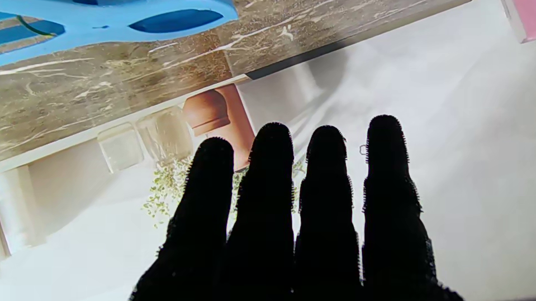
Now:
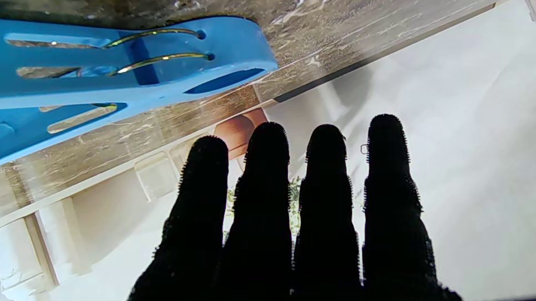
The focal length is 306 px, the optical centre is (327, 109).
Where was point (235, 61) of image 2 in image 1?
out of view
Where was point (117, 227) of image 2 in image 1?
[76, 198]
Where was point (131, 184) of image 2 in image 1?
[91, 152]
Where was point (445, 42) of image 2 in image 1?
[423, 31]
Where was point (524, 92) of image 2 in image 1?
[495, 86]
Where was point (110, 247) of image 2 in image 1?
[67, 219]
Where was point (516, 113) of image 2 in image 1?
[486, 105]
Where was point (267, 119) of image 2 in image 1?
[240, 97]
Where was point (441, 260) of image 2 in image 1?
hidden
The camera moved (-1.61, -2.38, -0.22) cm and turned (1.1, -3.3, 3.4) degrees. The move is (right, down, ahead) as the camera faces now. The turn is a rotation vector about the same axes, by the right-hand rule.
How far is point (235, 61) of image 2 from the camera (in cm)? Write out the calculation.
In image 1: out of view, so can't triangulate
Depth by eye ≈ 15.3 cm
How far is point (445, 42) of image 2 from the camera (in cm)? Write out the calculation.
In image 1: (423, 31)
Lens distortion: small
Without the rotation = (423, 31) rotated by (-1.1, 3.3, -3.4) degrees = (437, 30)
Shift in y = 30 - 42 = -12 px
Pixels from centre = 30 - 109 = -79 px
Depth = (focal length * move down - pixels from centre * move ahead) / shift = (306 * (-2.38) - (-79) * (-0.22)) / (-12) = (-728.28 - 17.38) / (-12) = -745.66 / (-12) = 62.1 cm
